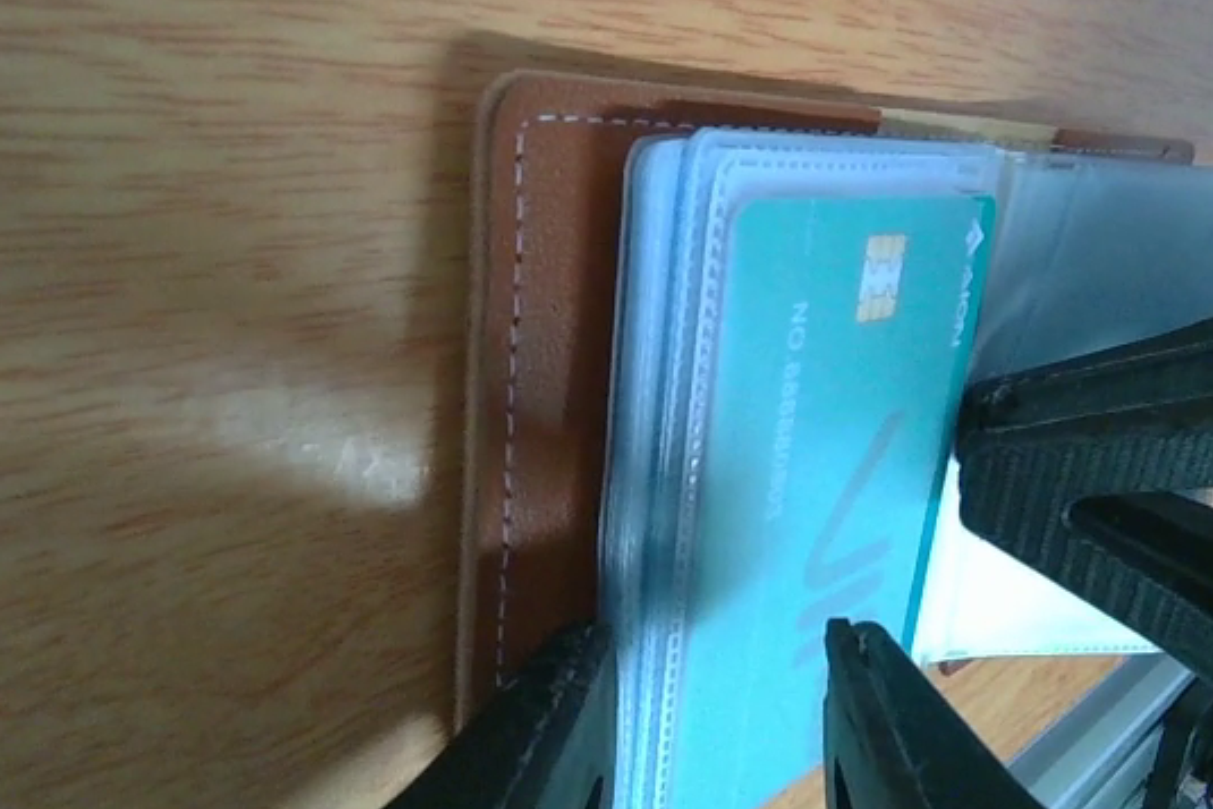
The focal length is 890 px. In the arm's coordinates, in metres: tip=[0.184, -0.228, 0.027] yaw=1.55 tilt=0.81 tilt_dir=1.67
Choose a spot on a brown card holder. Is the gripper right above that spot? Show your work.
Brown card holder: pixel (554, 130)
Spot straight below the gripper: (675, 638)
Gap right in the picture ≈ -0.005 m
Gap up in the picture ≈ 0.056 m
Picture right, in the arm's axes = (cos(yaw), sin(yaw)) = (cos(1.55), sin(1.55)) = (0.021, 1.000)
Picture up, in the arm's axes = (-sin(yaw), cos(yaw)) = (-1.000, 0.021)
Move = gap right × picture right + gap up × picture up = -0.005 × (0.021, 1.000) + 0.056 × (-1.000, 0.021) = (-0.056, -0.004) m
New position = tip + move = (0.184, -0.228) + (-0.056, -0.004) = (0.128, -0.232) m
Length of the move = √((-0.056)² + (-0.004)²) = 0.056 m
Lined up (within 0.02 m)? 0.056 ≥ 0.02, so no
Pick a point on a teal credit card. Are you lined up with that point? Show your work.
Teal credit card: pixel (851, 293)
Spot straight below the gripper: (675, 638)
Gap right in the picture ≈ 0.028 m
Gap up in the picture ≈ 0.036 m
Picture right, in the arm's axes = (cos(yaw), sin(yaw)) = (cos(1.55), sin(1.55)) = (0.021, 1.000)
Picture up, in the arm's axes = (-sin(yaw), cos(yaw)) = (-1.000, 0.021)
Move = gap right × picture right + gap up × picture up = 0.028 × (0.021, 1.000) + 0.036 × (-1.000, 0.021) = (-0.035, 0.029) m
New position = tip + move = (0.184, -0.228) + (-0.035, 0.029) = (0.149, -0.199) m
Length of the move = √((-0.035)² + 0.029²) = 0.045 m
Lined up (within 0.02 m)? 0.045 ≥ 0.02, so no
